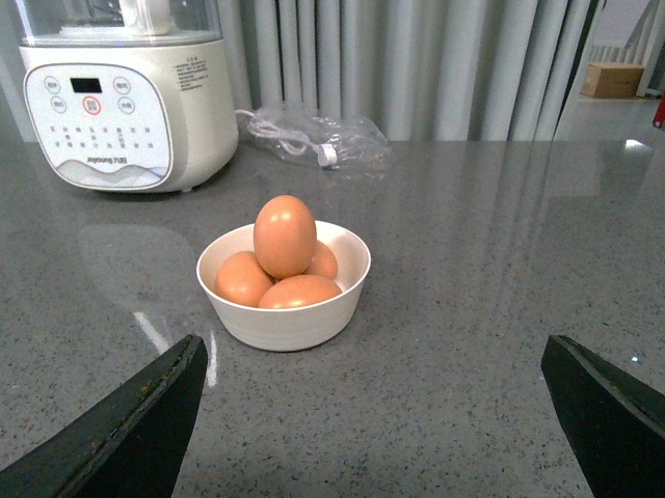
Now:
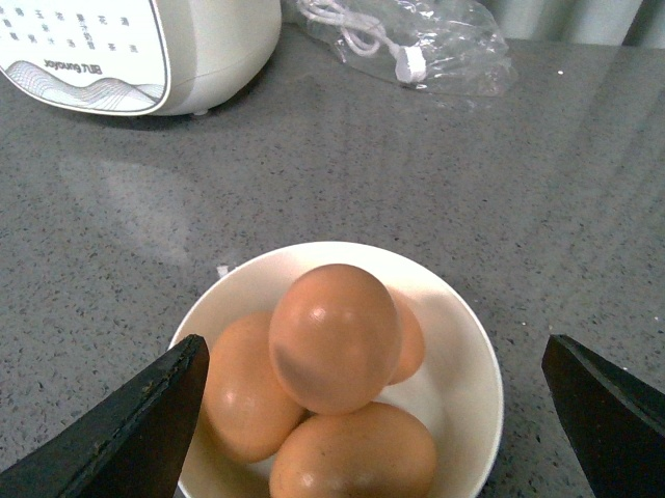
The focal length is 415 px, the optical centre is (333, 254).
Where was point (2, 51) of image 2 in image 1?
[59, 154]
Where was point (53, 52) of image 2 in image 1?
[95, 152]
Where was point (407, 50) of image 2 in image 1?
[323, 146]
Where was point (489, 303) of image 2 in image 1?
[380, 260]
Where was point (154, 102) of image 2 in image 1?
[160, 178]
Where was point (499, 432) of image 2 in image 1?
[367, 265]
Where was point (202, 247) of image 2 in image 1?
[200, 252]
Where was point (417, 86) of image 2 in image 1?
[332, 167]
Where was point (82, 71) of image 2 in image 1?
[113, 162]
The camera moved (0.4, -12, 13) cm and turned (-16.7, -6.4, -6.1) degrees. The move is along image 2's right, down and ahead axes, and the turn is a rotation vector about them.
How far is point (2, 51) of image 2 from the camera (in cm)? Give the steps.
In image 1: (59, 154)
Lens distortion: small
Without the rotation = (59, 154) rotated by (16.7, 6.4, 6.1) degrees = (110, -5)
Shift in x = 110 - 2 = 108 px
Pixels from centre = 110 - 333 = -223 px
Depth = (focal length * move right - pixels from centre * move ahead) / shift = (415 * 0.4 - (-223) * 13) / 108 = (166 - (-2899)) / 108 = 3065 / 108 = 28.4 cm
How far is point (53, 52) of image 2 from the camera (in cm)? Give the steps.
In image 1: (95, 152)
Lens distortion: small
Without the rotation = (95, 152) rotated by (16.7, 6.4, 6.1) degrees = (146, -5)
Shift in x = 146 - 53 = 93 px
Pixels from centre = 146 - 333 = -187 px
Depth = (focal length * move right - pixels from centre * move ahead) / shift = (415 * 0.4 - (-187) * 13) / 93 = (166 - (-2431)) / 93 = 2597 / 93 = 27.9 cm
